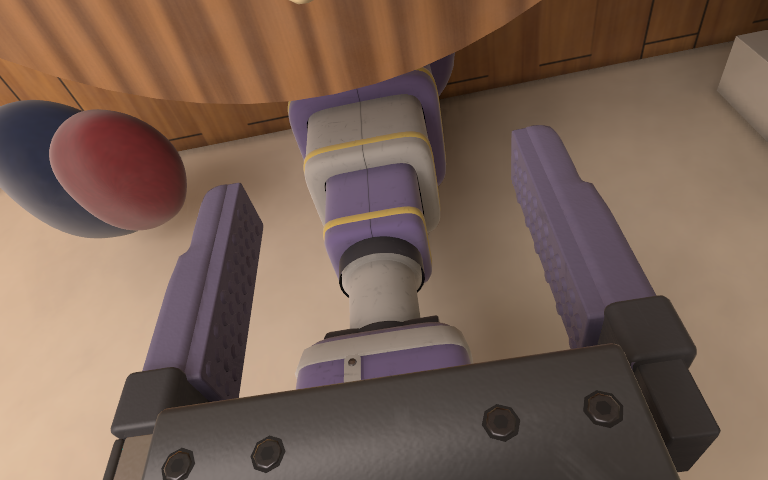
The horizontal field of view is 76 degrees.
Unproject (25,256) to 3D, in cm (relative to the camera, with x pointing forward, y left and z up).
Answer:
(128.3, 93.8, -4.3)

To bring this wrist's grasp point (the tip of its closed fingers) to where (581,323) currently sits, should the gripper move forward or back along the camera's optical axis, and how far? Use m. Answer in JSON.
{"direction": "back", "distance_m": 0.042}

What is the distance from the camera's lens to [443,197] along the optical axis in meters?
1.139

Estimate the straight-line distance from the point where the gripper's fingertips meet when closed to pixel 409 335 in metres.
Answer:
0.422

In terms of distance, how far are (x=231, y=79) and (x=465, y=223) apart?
0.669 metres

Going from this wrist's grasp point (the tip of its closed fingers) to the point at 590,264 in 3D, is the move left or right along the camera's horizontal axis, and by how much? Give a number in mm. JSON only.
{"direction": "right", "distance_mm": 39}

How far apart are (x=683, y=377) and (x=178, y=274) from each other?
3.81 inches

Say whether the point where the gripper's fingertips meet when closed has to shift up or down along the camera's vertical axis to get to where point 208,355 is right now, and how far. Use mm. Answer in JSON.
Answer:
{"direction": "down", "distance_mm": 38}

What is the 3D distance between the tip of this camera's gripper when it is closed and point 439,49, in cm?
41.5

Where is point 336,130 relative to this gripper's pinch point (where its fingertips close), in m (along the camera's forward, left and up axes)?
(0.647, 0.074, 0.158)

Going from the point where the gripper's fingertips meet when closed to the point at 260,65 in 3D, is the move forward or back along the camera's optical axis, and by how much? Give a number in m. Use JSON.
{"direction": "forward", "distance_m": 0.371}

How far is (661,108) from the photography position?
3.946 feet

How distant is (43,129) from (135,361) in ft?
1.535

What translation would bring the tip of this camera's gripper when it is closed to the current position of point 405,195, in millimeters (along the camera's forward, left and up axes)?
(562, -32, 47)

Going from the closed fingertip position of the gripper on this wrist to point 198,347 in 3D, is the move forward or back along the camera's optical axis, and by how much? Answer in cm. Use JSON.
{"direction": "back", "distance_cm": 3.6}

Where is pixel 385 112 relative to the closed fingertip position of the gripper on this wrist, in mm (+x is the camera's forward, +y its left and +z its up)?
(655, -4, 188)

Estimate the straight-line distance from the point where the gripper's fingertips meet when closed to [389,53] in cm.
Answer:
40.9

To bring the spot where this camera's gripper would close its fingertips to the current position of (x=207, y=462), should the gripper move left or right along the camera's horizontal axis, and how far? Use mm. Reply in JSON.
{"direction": "left", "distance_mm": 23}

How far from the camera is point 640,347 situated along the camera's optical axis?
7.6 cm

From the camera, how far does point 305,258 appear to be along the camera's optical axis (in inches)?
43.00
